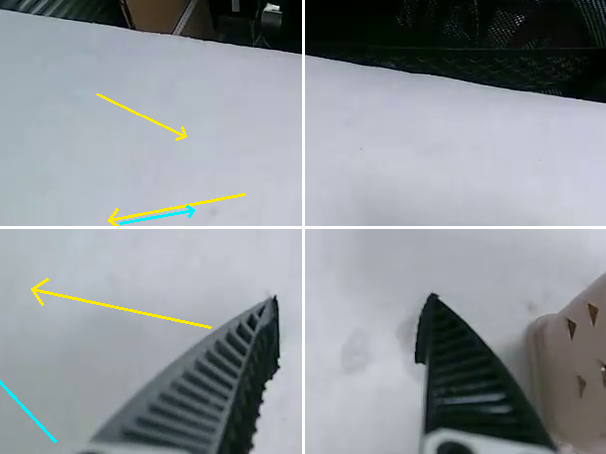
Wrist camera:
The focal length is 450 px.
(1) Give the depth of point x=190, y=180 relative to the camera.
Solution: About 27.0 cm.
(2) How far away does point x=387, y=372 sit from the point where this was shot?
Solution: About 21.5 cm.
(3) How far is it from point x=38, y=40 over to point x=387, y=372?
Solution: About 33.4 cm.
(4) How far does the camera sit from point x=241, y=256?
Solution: About 24.3 cm.
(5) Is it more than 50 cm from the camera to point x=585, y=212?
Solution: No.
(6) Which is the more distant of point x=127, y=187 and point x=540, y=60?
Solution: Point x=540, y=60.
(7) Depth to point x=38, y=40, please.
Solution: About 33.1 cm.
